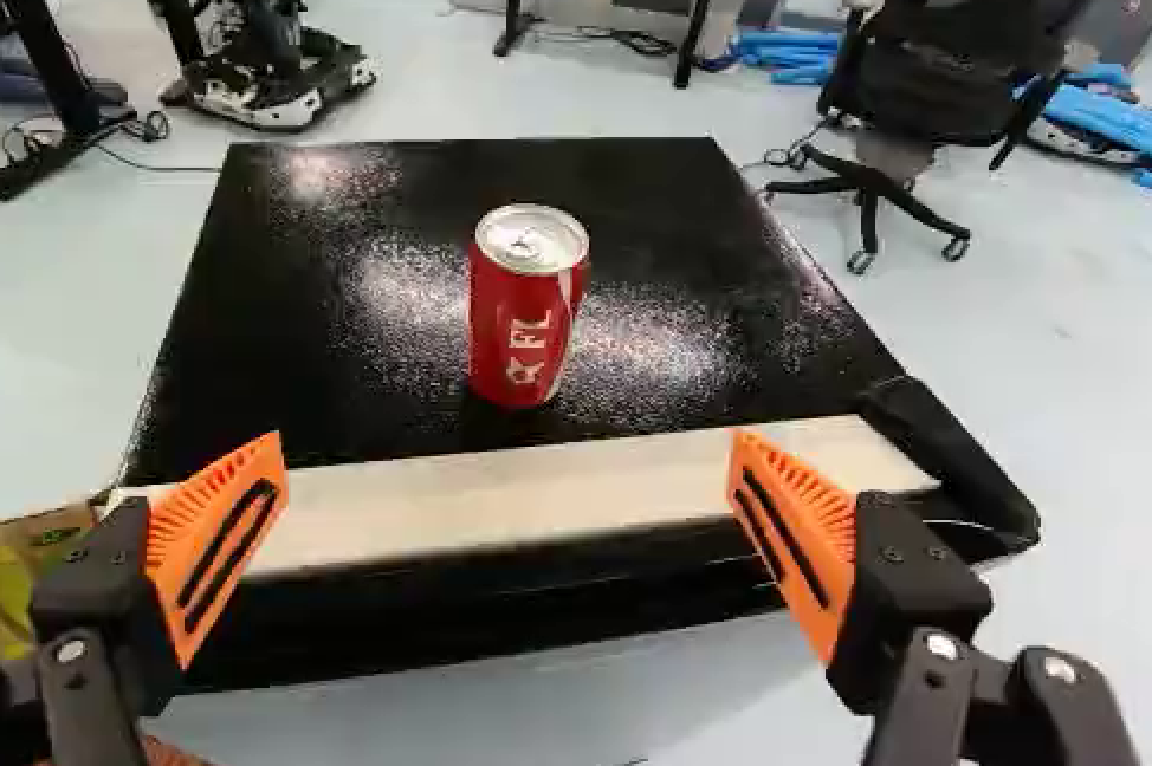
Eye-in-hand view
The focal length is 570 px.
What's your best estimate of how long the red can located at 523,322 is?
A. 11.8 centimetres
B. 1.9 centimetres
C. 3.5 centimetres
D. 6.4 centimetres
A.
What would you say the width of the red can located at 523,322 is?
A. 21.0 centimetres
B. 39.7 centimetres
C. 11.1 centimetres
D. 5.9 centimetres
D.
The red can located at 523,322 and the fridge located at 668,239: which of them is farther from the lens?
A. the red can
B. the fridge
B.
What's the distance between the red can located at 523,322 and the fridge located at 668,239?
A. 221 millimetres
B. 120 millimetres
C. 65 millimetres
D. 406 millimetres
A.
